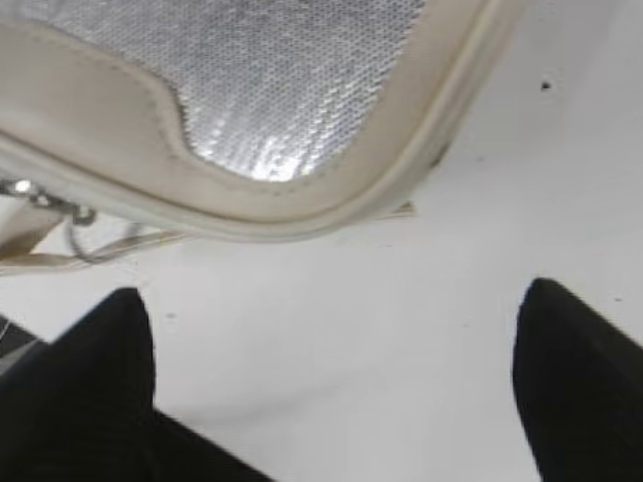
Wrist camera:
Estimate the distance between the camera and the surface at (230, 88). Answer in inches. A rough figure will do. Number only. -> 6
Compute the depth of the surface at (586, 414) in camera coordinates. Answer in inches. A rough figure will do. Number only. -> 4
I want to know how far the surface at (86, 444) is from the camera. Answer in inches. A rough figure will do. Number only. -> 4
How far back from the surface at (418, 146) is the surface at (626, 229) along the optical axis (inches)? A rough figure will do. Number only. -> 5
